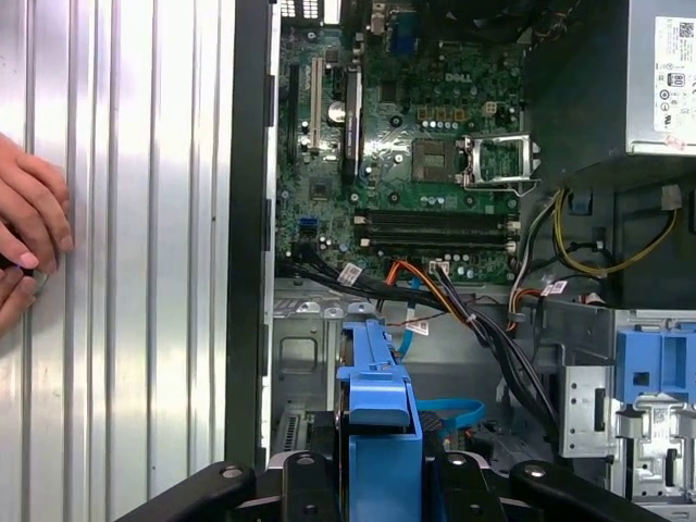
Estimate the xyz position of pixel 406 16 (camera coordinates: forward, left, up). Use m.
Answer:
(0.385, -0.055, 0.224)

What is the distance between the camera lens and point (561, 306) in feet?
1.115

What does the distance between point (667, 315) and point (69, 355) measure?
50.6cm

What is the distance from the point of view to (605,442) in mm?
282

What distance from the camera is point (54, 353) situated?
0.418 m

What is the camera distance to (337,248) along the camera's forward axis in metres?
0.415

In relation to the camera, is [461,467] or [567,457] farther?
[567,457]

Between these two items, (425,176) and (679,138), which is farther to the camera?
(425,176)

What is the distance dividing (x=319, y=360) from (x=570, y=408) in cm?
22.9

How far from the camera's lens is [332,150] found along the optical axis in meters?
0.412

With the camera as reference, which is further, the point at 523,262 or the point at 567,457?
the point at 523,262

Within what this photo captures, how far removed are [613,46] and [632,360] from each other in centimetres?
21.8

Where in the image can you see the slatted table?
(143, 218)

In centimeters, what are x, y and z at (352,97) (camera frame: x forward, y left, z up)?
(34.8, -0.6, 13.6)

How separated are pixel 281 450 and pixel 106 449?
20.9cm

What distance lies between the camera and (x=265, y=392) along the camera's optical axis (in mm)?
264

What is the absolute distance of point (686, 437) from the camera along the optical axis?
0.287 meters

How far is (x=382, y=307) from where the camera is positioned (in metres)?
0.377
